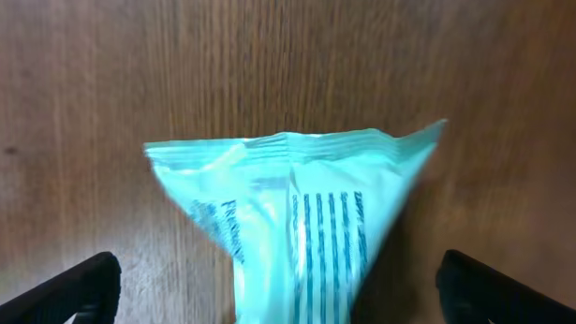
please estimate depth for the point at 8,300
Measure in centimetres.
13

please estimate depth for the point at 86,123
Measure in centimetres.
11

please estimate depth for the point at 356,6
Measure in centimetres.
10

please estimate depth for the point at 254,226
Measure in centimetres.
8

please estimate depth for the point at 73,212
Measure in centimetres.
12

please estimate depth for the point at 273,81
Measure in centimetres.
11

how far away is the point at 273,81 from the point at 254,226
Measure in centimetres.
5

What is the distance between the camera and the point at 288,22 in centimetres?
10

